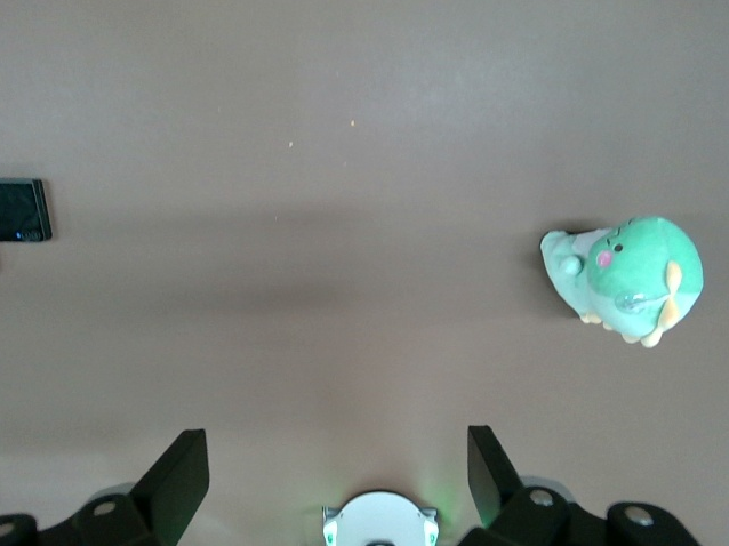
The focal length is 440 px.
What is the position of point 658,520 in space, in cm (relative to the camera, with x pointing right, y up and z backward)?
(6.2, -5.2, -9.1)

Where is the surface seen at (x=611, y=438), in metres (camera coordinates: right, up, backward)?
(0.381, -0.254, -0.671)

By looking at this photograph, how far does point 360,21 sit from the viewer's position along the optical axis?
20.50 inches

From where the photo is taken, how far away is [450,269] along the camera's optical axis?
1.976 ft

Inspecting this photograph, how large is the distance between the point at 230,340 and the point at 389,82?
41.4 cm

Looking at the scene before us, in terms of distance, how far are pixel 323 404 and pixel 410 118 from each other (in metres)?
0.43

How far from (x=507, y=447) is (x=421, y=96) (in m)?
0.53

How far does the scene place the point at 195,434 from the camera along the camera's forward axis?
14.9cm

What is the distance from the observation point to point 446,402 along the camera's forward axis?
0.66 metres

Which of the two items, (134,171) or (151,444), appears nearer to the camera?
(134,171)

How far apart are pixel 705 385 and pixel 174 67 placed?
85.2 cm

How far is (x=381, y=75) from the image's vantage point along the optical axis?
1.762 feet

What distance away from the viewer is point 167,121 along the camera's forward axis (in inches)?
22.04

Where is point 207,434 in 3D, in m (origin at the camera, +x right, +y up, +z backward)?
(-0.246, -0.254, -0.690)

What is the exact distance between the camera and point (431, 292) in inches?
24.13

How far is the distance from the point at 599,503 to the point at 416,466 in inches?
12.03

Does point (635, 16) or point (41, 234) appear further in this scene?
point (41, 234)

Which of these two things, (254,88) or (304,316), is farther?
(304,316)

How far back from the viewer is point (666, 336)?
62.1cm

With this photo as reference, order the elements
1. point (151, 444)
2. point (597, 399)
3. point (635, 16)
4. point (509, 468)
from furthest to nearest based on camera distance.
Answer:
point (151, 444)
point (597, 399)
point (635, 16)
point (509, 468)

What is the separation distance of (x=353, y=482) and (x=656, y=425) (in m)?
0.47

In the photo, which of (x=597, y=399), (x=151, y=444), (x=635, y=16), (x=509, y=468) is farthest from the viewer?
(x=151, y=444)

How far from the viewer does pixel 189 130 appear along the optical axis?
1.844ft
